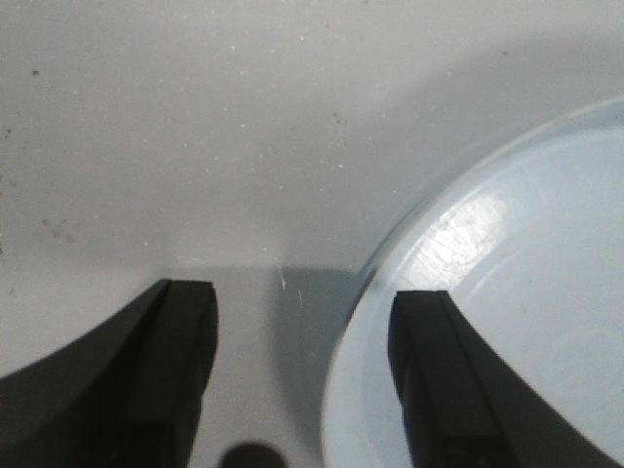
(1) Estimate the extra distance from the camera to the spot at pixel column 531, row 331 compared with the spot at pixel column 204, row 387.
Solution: 0.063 m
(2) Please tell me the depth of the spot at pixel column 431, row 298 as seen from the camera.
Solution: 0.110 m
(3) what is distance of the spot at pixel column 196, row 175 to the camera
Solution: 0.134 m
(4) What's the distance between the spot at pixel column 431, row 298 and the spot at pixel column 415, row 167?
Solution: 0.045 m
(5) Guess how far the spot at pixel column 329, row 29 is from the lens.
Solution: 0.126 m
